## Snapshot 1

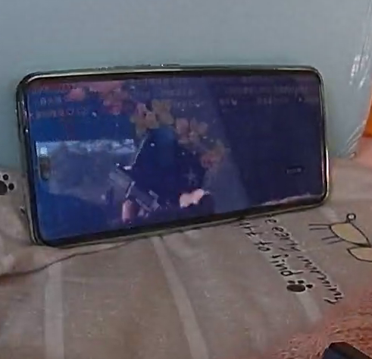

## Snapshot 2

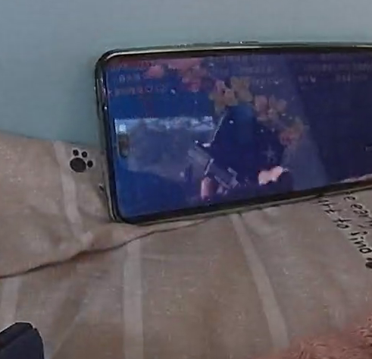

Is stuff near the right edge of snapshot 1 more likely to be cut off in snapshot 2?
yes

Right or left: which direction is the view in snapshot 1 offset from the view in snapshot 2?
right

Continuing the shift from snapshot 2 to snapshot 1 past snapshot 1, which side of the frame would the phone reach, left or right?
left

